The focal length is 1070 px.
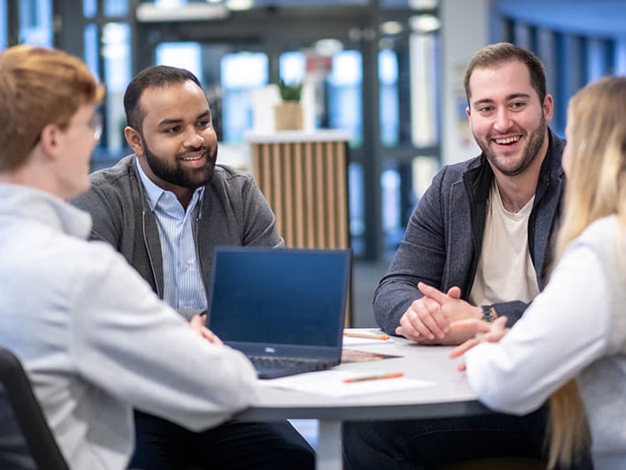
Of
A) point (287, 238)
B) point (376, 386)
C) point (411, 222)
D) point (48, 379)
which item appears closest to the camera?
point (48, 379)

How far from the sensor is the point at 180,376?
1.66 metres

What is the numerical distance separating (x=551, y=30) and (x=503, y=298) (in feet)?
55.6

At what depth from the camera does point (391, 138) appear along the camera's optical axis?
1161 cm

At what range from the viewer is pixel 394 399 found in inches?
71.4

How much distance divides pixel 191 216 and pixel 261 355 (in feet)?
2.67

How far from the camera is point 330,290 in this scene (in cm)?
207

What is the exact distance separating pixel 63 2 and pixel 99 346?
10.1 m

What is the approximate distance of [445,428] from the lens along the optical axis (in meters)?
2.38

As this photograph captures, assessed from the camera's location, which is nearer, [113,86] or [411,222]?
[411,222]

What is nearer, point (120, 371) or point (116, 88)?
point (120, 371)

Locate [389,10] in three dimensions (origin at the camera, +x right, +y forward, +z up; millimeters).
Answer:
(817, 11468, 2405)

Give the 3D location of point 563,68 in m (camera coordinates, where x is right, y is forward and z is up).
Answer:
(4.66, 19.79, 3.09)

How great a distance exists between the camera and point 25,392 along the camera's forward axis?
154cm

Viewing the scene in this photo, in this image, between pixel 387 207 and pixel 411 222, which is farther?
pixel 387 207

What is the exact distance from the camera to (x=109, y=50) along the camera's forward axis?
37.2 ft

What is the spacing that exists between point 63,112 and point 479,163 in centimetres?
148

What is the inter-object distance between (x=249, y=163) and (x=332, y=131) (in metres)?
0.51

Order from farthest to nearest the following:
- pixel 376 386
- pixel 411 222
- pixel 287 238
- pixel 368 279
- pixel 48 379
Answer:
1. pixel 368 279
2. pixel 287 238
3. pixel 411 222
4. pixel 376 386
5. pixel 48 379

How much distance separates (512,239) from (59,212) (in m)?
1.45

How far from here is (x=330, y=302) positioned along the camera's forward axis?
81.5 inches

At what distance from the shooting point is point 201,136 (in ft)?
9.40

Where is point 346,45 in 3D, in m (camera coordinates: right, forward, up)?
(0.36, 11.37, 2.01)
